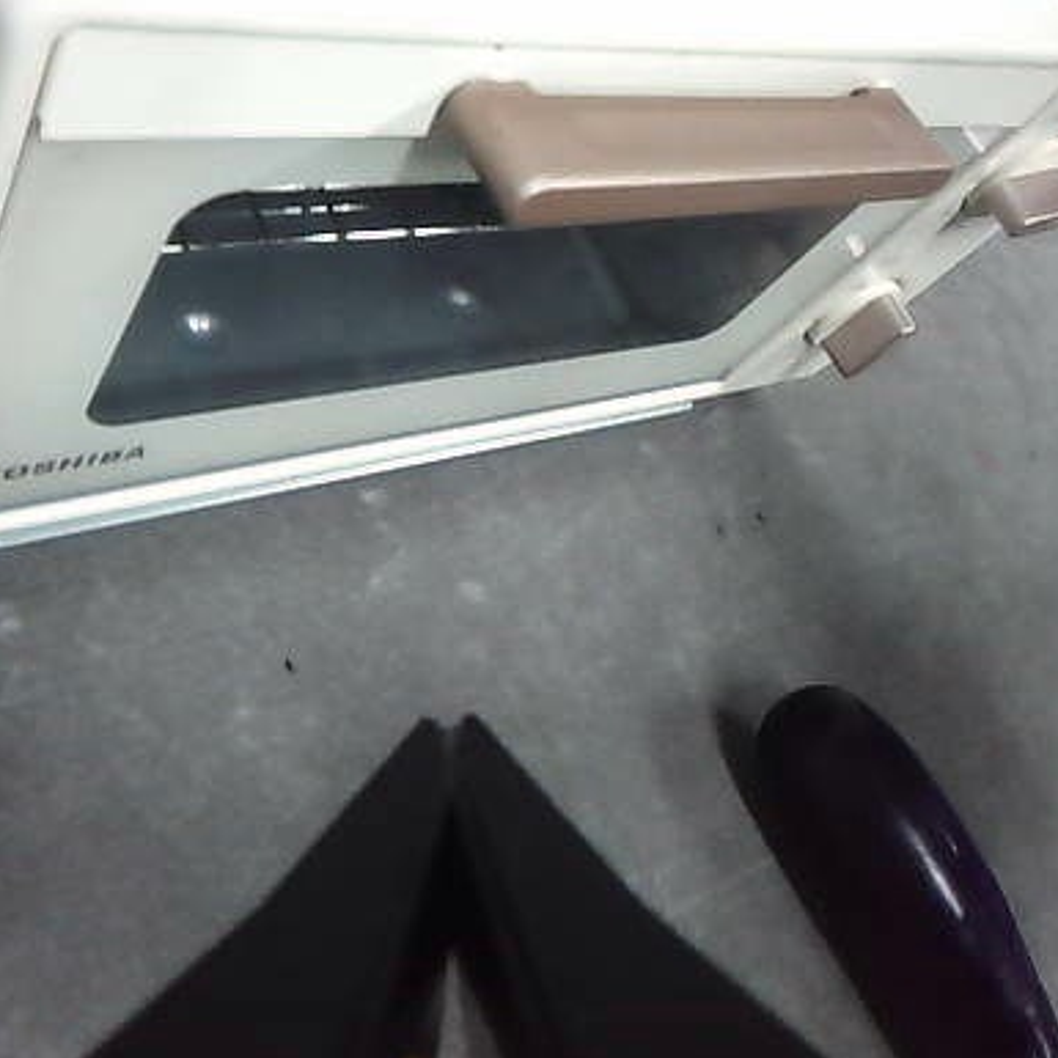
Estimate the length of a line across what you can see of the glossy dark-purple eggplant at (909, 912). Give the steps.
True size ~ 5.5 cm
Edge pixels: (839, 955), (987, 866)
Size in pixels = sqrt((987 - 839)**2 + (955 - 866)**2) = 173 px
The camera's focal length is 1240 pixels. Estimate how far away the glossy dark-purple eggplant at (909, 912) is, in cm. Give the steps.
Depth = focal length * true size / size in pixels = 1240 * 5.5 / 173 = 39.4 cm
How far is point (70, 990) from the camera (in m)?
0.298
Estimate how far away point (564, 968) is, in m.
0.076
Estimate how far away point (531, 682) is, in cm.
40.6
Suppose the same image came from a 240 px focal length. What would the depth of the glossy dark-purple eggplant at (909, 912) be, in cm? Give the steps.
Depth = focal length * true size / size in pixels = 240 * 5.5 / 173 = 7.6 cm
